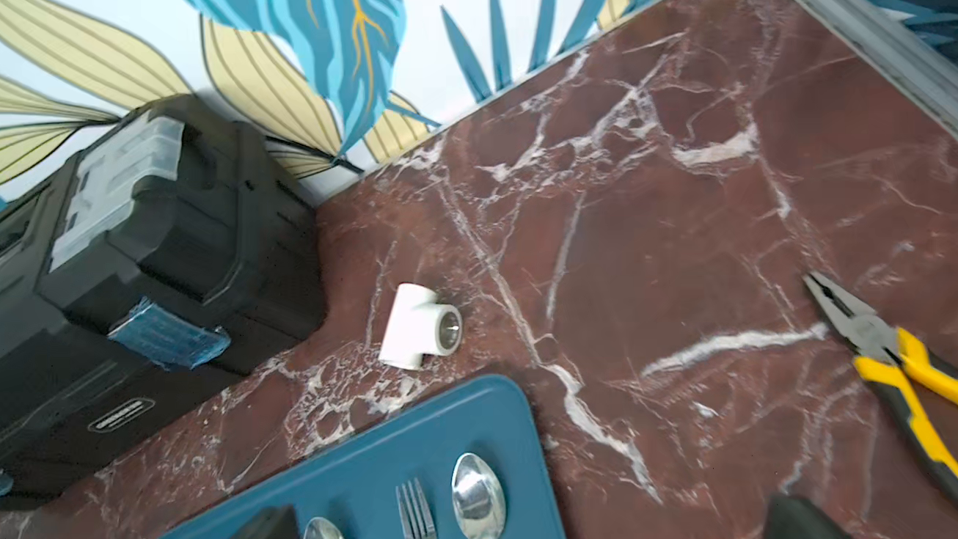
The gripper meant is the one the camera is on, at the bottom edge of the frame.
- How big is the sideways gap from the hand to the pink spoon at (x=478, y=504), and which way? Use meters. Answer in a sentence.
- To line the gripper up with the pink spoon at (x=478, y=504), it needs to move 0.035 meters left.
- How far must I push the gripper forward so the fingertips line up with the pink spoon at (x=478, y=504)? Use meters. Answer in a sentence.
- Only counting the approach direction, the pink spoon at (x=478, y=504) is forward of the fingertip plane by 0.154 meters.
